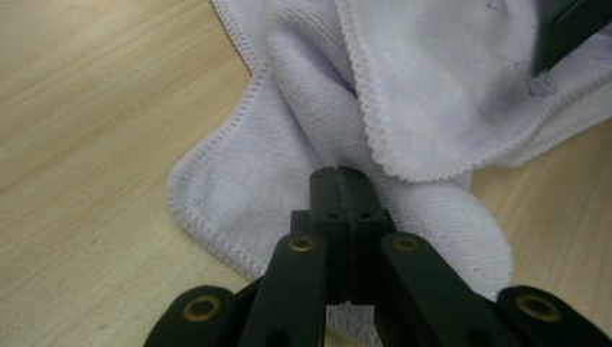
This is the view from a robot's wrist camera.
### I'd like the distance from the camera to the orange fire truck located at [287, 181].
I'd need a view that shows the orange fire truck, and this one doesn't.

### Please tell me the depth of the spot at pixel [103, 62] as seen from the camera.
Approx. 12.9 cm

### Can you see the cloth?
Yes

